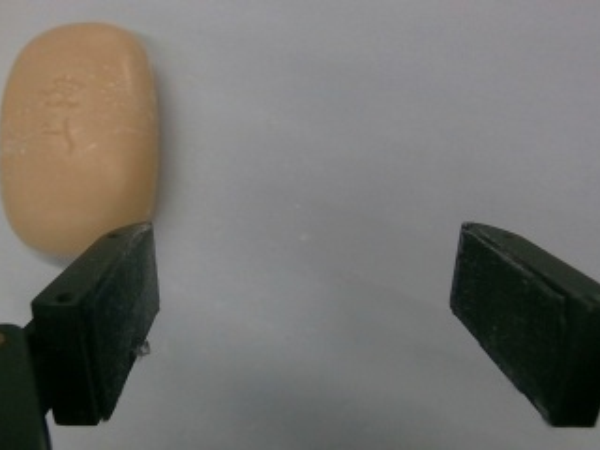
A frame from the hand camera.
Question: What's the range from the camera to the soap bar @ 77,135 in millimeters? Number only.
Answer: 134

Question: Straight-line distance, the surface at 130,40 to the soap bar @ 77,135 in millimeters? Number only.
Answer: 44

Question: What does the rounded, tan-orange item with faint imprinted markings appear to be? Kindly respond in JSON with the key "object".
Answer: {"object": "bar of soap"}

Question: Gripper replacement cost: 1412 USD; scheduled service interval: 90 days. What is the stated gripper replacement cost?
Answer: 1412 USD

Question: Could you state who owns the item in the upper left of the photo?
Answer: The photo cannot show that.

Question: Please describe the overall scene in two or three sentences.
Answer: A smooth, plain grey surface fills most of the view, with a rounded, tan-orange object bearing faint markings at the upper left. Two dark gripper fingers extend into the view from the left and right sides, with an open space between them.

